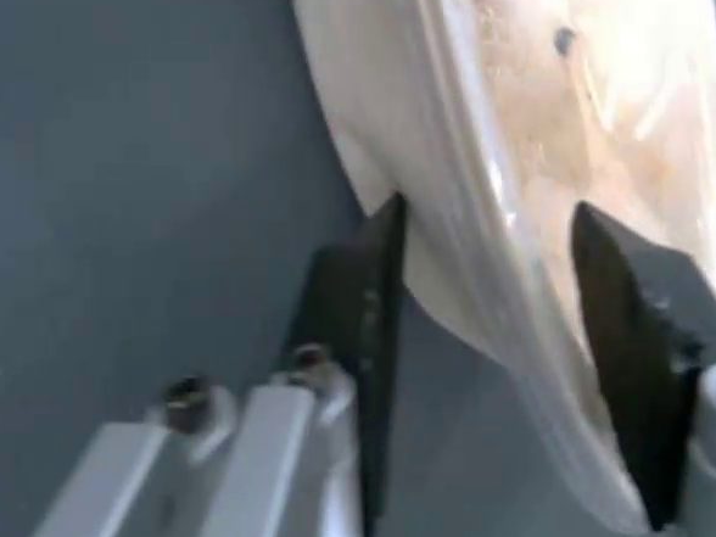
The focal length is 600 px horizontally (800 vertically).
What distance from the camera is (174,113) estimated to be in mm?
121

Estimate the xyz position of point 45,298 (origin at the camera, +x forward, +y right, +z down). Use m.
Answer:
(0.102, -0.049, 0.004)

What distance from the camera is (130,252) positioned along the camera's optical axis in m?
0.112

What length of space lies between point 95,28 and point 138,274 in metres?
0.034

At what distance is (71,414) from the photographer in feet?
0.338

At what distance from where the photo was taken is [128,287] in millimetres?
111

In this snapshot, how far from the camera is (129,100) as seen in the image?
116 mm

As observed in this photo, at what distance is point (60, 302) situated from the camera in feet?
0.340

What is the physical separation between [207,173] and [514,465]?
0.113m

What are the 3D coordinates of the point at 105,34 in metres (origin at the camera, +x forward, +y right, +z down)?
(0.114, -0.045, -0.032)

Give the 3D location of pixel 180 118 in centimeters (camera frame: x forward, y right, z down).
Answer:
(12.2, -3.4, -2.2)

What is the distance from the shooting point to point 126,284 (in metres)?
0.111

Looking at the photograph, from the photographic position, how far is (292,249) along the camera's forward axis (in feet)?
0.451

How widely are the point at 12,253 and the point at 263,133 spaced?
0.171 feet

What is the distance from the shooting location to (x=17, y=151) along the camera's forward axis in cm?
10.3

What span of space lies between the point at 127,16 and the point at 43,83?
0.019 m

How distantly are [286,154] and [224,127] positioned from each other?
0.016 meters
